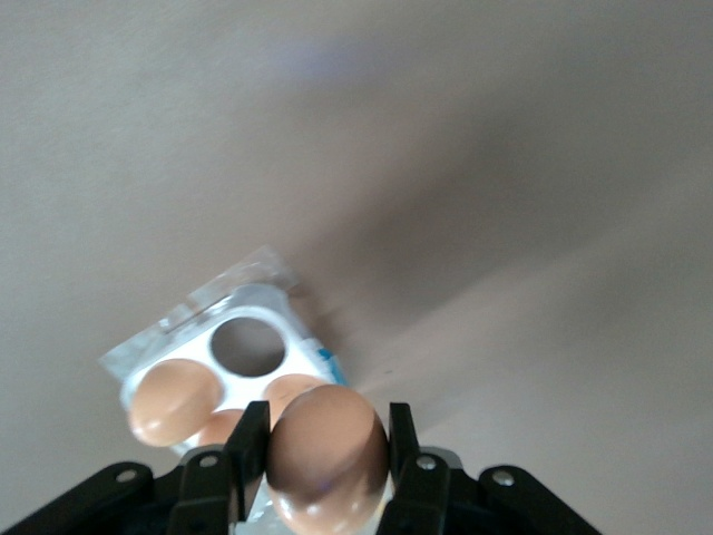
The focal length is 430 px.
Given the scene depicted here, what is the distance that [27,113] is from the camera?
0.204 meters

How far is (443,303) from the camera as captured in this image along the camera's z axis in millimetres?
269

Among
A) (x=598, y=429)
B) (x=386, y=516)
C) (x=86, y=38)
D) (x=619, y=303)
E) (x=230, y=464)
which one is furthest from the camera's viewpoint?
(x=598, y=429)

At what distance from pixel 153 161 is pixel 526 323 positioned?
0.790 feet

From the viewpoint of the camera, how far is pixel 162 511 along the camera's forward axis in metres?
0.104

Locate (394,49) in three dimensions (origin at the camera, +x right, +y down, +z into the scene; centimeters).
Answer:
(1.7, -10.6, 20.7)

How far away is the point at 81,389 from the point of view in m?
0.268

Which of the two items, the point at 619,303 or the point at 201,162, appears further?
the point at 619,303

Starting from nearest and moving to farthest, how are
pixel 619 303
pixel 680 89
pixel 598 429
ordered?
pixel 680 89 → pixel 619 303 → pixel 598 429

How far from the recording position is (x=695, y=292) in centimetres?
28.3

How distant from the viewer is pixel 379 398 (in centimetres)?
29.5

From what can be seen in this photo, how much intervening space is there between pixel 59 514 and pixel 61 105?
0.187m

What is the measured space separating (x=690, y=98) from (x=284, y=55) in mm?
215

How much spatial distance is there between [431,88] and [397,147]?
3.3 cm

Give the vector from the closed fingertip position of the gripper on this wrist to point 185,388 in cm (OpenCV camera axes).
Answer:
(-7.7, 0.0, 5.3)

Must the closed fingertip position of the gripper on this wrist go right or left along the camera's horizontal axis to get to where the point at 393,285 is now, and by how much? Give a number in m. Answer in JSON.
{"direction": "right", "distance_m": 0.032}

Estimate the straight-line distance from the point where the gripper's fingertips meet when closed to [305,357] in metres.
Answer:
0.076

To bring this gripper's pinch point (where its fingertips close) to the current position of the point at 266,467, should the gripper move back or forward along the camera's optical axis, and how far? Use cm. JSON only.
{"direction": "back", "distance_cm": 2.2}

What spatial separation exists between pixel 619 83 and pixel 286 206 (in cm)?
18.7

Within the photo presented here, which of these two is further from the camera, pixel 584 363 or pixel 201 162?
pixel 584 363

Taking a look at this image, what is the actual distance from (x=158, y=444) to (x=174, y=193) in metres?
0.127

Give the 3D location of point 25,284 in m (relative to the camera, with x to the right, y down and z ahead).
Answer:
(-0.186, 0.009, 0.237)

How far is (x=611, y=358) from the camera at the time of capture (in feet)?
0.984

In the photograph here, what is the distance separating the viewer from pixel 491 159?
23.4 cm

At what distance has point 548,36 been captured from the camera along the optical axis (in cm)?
21.1

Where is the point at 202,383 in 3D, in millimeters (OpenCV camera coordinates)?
(-82, 60, 224)

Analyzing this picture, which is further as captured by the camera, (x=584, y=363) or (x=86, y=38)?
(x=584, y=363)
